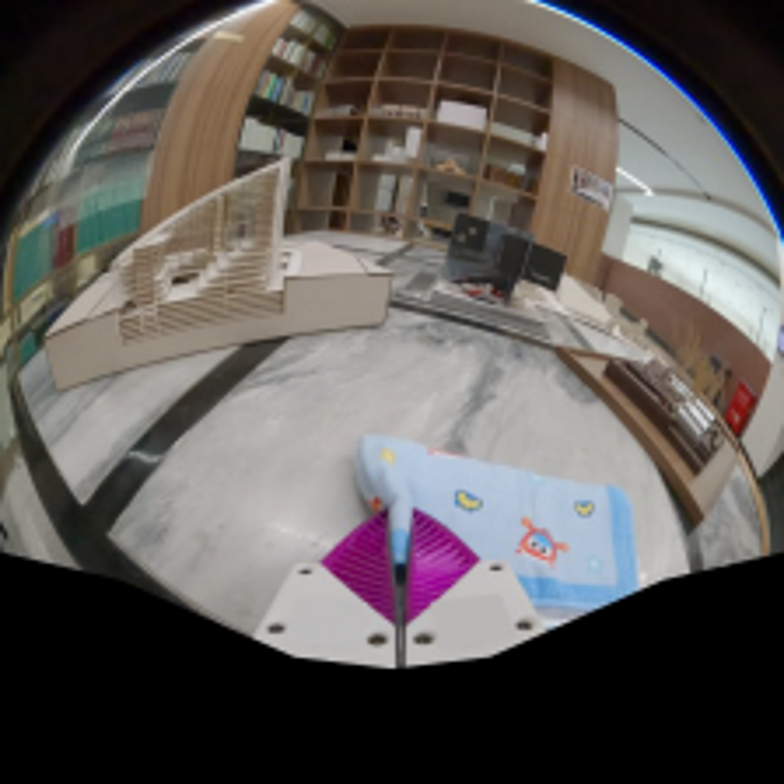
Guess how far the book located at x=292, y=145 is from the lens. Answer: 76.3 inches
